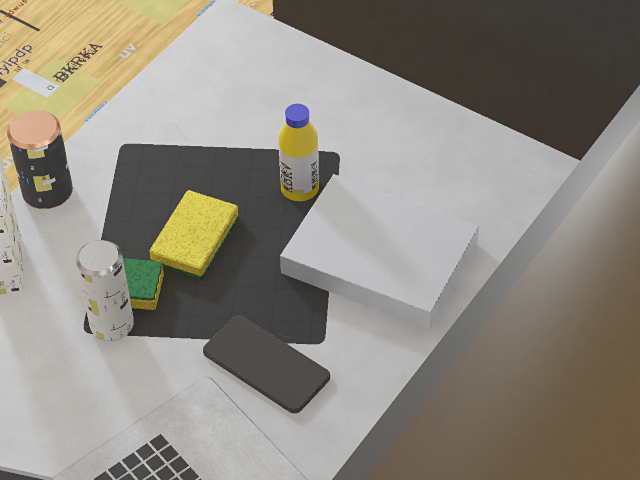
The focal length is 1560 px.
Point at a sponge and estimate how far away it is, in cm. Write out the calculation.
Location: (194, 234)
Edge pixels: (170, 219), (220, 248)
Apparent span = sqrt((220 - 170)**2 + (248 - 219)**2) = 58 px
True span ~ 7.5 cm
Distance = focal length * true span / apparent span = 1560 * 7.5 / 58 = 201.7 cm
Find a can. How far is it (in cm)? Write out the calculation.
Location: (105, 290)
Edge pixels: (83, 294), (127, 285)
Apparent span = sqrt((127 - 83)**2 + (294 - 285)**2) = 45 px
True span ~ 5.2 cm
Distance = focal length * true span / apparent span = 1560 * 5.2 / 45 = 180.3 cm
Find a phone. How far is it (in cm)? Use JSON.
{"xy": [266, 364], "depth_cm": 183.8}
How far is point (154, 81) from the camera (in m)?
2.154
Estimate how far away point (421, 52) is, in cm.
230.2
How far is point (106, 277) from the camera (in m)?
1.777
